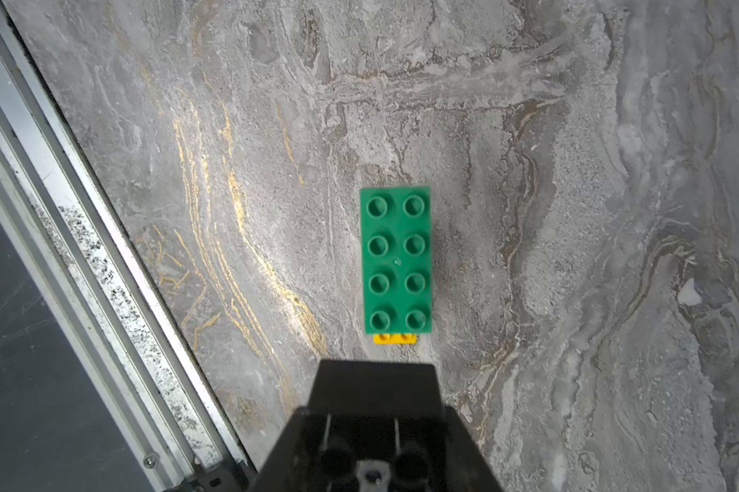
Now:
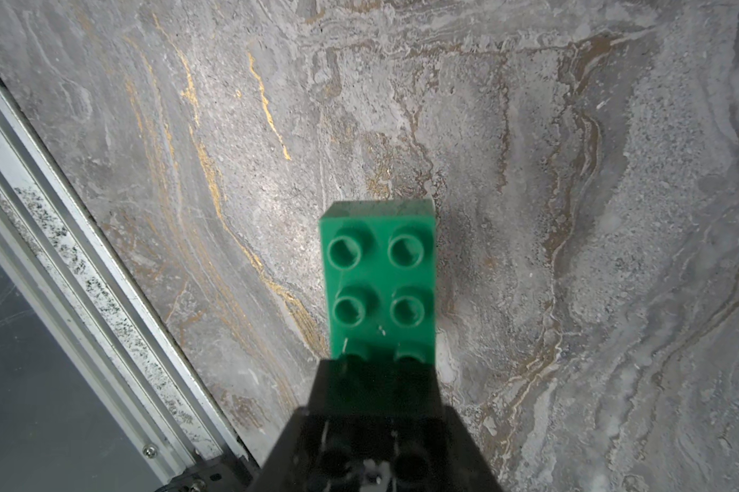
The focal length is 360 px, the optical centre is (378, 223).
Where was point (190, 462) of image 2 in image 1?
[188, 471]
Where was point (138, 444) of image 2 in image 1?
[139, 454]
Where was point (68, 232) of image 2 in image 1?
[101, 246]
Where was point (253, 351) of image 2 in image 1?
[261, 352]
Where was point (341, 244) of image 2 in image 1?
[372, 206]
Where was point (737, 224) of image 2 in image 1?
[635, 234]
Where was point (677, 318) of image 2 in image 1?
[604, 309]
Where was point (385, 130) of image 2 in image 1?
[379, 162]
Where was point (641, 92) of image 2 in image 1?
[560, 139]
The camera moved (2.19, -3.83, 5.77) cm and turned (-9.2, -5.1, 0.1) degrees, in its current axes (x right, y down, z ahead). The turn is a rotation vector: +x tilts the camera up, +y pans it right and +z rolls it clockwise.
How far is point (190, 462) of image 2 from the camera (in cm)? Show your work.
Same point in image 1: (188, 471)
Lens distortion: small, but non-square pixels can throw off triangulation
Depth ≈ 29.4 cm
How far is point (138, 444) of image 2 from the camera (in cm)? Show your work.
Same point in image 1: (139, 454)
Lens distortion: small, but non-square pixels can throw off triangulation
Depth ≈ 30.4 cm
